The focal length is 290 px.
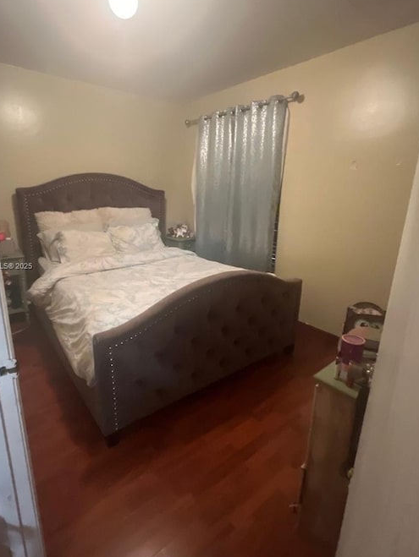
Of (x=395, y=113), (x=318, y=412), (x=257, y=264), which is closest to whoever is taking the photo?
(x=318, y=412)

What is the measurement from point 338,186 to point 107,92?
98.8 inches

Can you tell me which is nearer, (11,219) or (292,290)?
(292,290)

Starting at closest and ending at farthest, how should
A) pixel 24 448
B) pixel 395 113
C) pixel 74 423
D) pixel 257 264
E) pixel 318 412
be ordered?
pixel 24 448 → pixel 318 412 → pixel 74 423 → pixel 395 113 → pixel 257 264

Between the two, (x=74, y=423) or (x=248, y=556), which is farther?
(x=74, y=423)

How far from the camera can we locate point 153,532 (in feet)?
3.93

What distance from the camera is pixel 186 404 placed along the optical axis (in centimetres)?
187

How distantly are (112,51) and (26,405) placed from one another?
8.42 ft

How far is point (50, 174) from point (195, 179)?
159cm

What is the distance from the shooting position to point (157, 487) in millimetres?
1369

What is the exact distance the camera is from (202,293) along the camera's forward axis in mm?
1632

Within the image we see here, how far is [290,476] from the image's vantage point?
4.84 feet

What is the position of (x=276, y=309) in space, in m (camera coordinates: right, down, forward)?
(0.47, 0.22, 2.13)

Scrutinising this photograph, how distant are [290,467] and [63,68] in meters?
3.40

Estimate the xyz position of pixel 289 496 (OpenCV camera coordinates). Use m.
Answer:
(0.35, 0.98, 1.38)

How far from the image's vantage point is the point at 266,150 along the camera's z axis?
2.74 meters

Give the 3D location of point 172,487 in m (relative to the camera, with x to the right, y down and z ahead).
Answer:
(-0.18, 0.96, 1.38)

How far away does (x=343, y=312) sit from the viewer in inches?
103

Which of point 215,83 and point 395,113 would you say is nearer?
point 395,113

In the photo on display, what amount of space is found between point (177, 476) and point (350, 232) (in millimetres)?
2128

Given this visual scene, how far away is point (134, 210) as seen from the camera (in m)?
3.14

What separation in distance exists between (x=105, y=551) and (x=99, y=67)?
3.18m

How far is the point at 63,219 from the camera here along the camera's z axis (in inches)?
107
